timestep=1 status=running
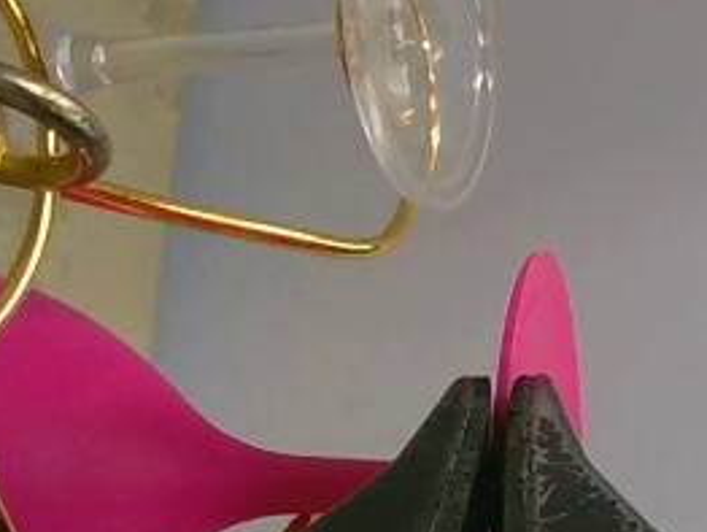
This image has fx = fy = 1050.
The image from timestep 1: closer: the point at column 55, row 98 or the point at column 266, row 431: The point at column 55, row 98.
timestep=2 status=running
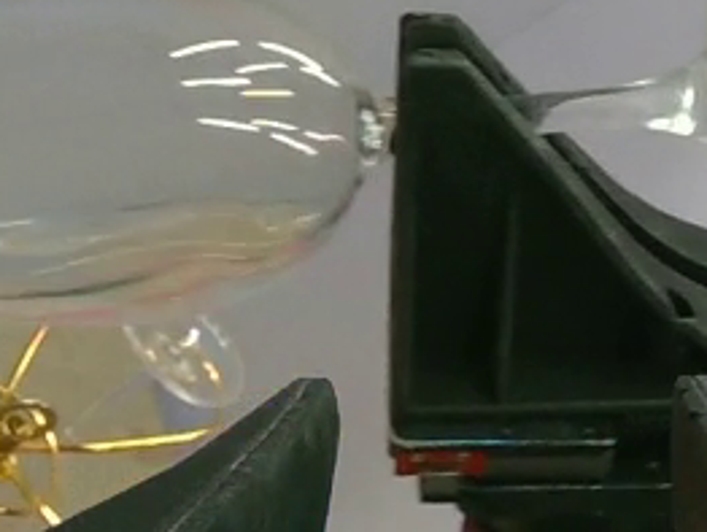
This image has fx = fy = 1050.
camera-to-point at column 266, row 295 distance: 111.2 cm.
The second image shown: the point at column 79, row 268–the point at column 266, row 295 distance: 89.5 cm.
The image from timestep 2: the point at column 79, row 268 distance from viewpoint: 21.8 cm.
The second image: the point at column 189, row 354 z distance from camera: 51.2 cm.
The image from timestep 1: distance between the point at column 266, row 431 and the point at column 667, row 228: 30.2 cm.
